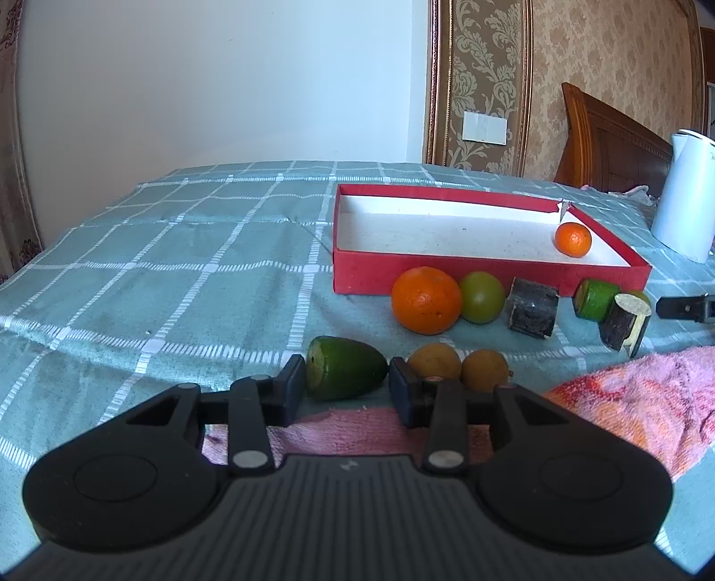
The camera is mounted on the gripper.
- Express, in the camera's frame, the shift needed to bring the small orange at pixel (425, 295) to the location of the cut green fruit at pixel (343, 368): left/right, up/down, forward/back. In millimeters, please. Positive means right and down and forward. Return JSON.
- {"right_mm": -45, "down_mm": 29, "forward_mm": -47}
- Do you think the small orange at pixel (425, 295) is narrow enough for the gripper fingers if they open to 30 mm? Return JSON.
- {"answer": false}
